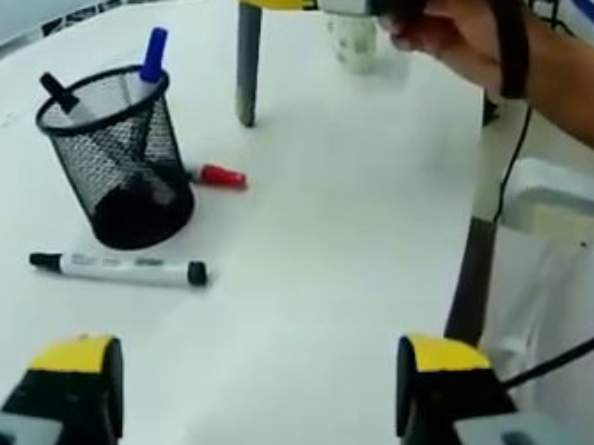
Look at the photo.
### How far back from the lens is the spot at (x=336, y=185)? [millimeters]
272mm.

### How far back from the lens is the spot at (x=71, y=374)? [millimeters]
81mm.

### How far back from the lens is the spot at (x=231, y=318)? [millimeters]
199mm.

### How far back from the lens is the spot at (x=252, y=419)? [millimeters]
157mm.

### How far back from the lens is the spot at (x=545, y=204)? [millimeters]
379mm.

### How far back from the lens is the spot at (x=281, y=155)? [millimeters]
306mm.

